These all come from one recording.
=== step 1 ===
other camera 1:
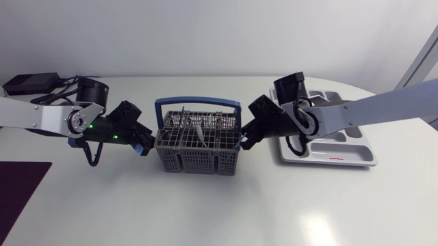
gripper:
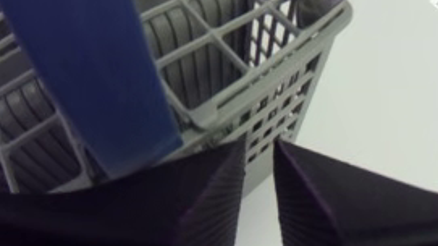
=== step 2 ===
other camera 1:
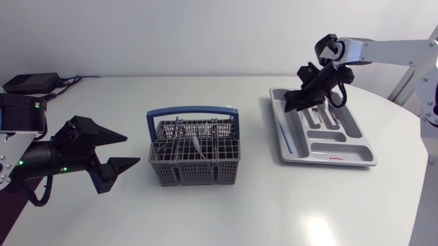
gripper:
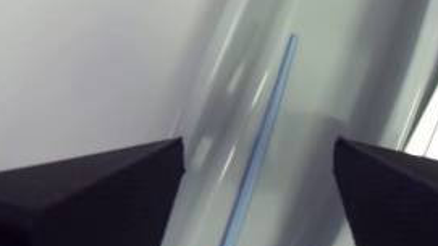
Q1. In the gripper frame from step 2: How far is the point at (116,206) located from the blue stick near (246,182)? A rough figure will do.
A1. Somewhere around 0.13 m.

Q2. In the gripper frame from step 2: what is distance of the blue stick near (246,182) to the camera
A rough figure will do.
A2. Close to 0.20 m.

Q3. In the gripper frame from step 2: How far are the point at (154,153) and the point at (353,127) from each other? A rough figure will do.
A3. 0.13 m or so.

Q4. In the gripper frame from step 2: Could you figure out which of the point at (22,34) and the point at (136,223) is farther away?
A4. It would be the point at (22,34).

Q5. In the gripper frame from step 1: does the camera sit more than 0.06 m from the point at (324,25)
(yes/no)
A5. Yes.

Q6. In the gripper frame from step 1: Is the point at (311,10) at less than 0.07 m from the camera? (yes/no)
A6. No.

